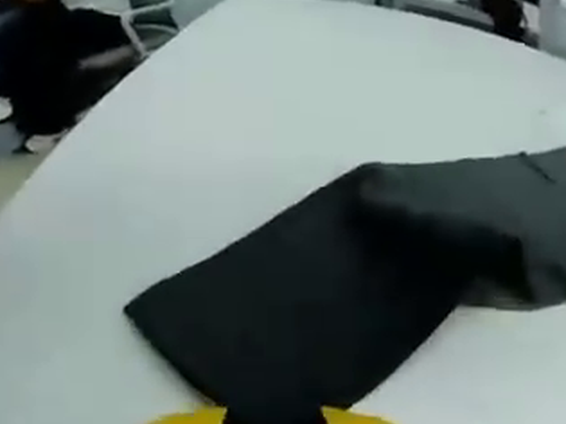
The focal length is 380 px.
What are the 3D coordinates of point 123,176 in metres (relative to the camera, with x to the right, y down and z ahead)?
(-0.100, -0.023, 0.224)

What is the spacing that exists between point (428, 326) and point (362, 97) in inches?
9.71

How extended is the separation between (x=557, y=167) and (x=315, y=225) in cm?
24.9

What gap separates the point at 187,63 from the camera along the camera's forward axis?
15.48 inches

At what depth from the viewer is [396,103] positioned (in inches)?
13.27

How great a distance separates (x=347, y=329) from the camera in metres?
0.14

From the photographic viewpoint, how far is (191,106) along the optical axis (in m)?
0.30

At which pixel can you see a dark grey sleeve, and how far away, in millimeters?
(356, 284), 162 millimeters

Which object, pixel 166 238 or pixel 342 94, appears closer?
pixel 166 238

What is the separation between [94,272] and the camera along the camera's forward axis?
0.17 m

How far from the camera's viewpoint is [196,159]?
242 millimetres

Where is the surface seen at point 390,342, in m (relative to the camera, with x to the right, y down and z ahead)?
(0.043, 0.051, 0.141)

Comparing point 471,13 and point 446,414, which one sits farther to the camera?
point 471,13

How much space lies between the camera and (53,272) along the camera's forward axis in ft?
0.53

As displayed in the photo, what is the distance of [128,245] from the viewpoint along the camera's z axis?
0.18 meters

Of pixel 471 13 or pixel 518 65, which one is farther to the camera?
pixel 471 13

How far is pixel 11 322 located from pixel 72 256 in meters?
0.05

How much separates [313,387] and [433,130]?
0.25m
